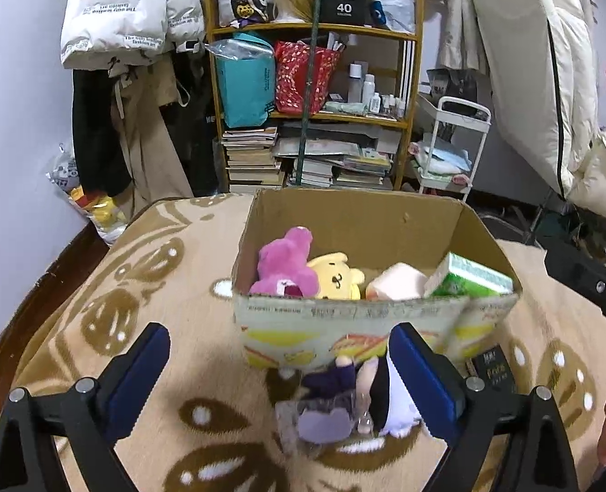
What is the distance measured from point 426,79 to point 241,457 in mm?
1215

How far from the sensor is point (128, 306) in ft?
0.959

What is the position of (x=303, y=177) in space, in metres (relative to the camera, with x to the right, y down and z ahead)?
(0.005, -0.259, 1.045)

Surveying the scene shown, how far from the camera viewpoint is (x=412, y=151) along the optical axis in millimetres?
894

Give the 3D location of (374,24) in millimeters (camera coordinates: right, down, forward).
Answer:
(259, -739, 696)

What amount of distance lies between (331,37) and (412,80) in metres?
0.300

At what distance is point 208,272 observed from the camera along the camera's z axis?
0.337 meters

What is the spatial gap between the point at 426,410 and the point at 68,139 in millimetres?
1232

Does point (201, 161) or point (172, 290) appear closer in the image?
point (172, 290)

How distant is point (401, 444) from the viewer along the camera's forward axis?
195 millimetres

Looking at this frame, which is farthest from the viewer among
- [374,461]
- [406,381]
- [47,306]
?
[47,306]

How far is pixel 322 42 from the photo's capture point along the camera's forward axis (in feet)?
2.358

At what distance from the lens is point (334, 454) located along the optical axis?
0.191m

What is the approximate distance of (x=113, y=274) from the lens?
34.8 centimetres

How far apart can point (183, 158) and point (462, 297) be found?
1.050 metres

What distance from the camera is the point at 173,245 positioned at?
1.221 feet

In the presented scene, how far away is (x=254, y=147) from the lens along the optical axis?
3.104ft

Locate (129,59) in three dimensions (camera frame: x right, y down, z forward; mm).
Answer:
(-485, -545, 553)

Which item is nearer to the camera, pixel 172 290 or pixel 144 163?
pixel 172 290

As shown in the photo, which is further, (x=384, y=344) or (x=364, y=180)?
(x=364, y=180)

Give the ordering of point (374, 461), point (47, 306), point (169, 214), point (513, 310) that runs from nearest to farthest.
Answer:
1. point (374, 461)
2. point (513, 310)
3. point (169, 214)
4. point (47, 306)

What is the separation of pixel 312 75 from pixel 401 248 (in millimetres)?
676

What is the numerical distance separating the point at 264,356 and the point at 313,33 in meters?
0.857
